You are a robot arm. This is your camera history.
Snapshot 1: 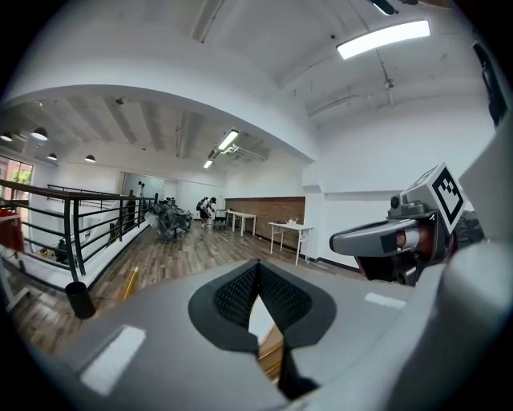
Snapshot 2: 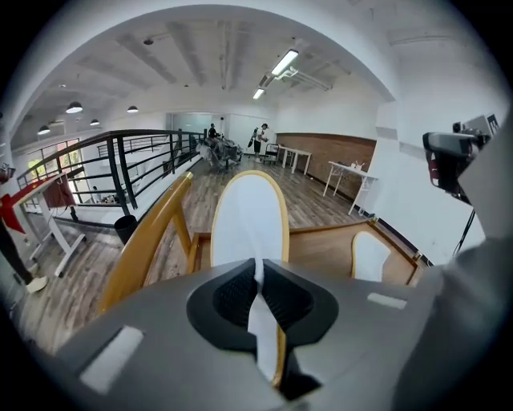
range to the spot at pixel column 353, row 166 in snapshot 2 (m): 1.94
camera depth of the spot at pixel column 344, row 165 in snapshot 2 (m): 1.93
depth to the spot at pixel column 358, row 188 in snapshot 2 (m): 2.17
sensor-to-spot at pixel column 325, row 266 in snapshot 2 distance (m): 0.23
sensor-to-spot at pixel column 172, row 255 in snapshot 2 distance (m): 0.85
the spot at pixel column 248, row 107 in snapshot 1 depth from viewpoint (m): 1.38
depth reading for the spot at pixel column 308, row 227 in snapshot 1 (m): 2.23
